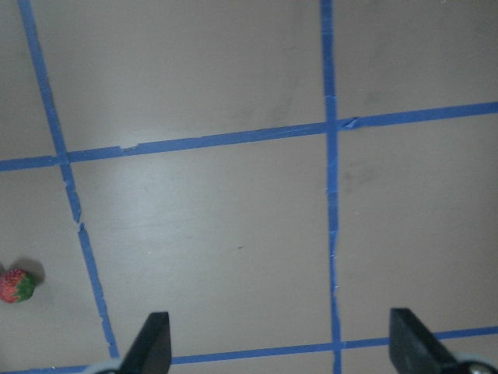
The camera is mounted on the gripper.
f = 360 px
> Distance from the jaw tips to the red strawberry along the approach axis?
About 175 millimetres.
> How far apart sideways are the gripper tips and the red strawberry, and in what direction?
Left 236 millimetres.
